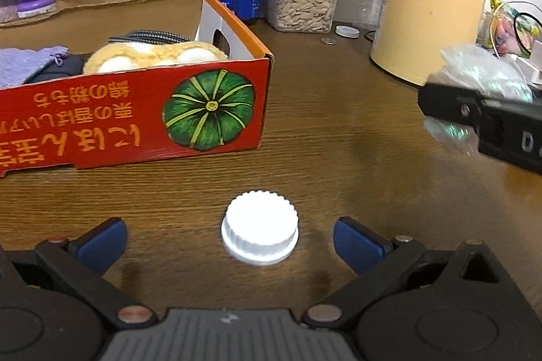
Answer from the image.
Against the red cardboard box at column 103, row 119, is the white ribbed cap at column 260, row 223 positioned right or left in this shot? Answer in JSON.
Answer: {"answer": "right"}
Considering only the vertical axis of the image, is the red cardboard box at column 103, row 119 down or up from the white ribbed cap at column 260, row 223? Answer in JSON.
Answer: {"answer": "up"}
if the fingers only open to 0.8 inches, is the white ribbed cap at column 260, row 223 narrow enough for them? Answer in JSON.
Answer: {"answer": false}
